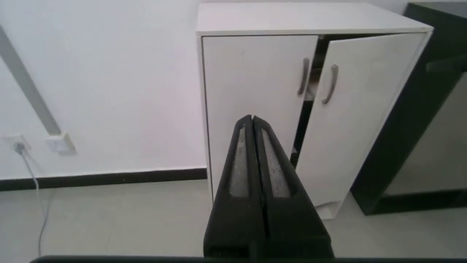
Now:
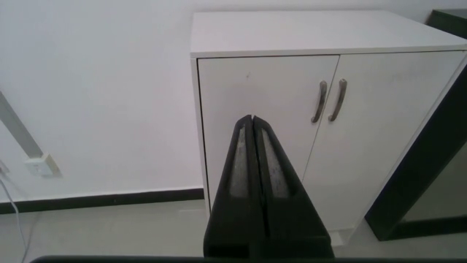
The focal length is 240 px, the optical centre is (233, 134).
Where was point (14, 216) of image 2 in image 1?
[35, 192]
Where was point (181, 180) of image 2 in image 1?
[185, 159]
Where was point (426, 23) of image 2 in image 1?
[402, 13]
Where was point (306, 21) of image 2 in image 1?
[294, 10]
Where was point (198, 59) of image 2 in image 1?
[203, 37]
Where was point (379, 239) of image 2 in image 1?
[365, 214]
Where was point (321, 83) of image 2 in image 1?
[304, 60]
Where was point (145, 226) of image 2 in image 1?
[152, 201]
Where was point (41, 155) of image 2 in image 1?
[59, 133]
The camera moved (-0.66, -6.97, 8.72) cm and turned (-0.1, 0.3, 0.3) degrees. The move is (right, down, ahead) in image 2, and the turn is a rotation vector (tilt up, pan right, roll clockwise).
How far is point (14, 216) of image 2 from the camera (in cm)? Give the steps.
In image 1: (35, 192)
Lens distortion: small
Without the rotation = (35, 192) rotated by (0.1, -0.3, -0.3) degrees = (33, 193)
Parallax in y = 193 − 216 = -23 px
Pixels from centre = 193 − 134 = 59 px
Depth = (focal length × move down − pixels from centre × move ahead) ÷ parallax = (240 × (-6.97) − 59 × 8.72) ÷ (-23) = (-1672.8 − 514.48) ÷ (-23) = -2187.28 ÷ (-23) = 95.1 cm
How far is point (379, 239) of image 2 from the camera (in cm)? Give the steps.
In image 1: (365, 214)
Lens distortion: small
Without the rotation = (365, 214) rotated by (0.1, -0.3, -0.3) degrees = (364, 213)
Parallax in y = 213 − 239 = -26 px
Pixels from centre = 213 − 134 = 79 px
Depth = (focal length × move down − pixels from centre × move ahead) ÷ parallax = (240 × (-6.97) − 79 × 8.72) ÷ (-26) = (-1672.8 − 688.88) ÷ (-26) = -2361.68 ÷ (-26) = 90.8 cm
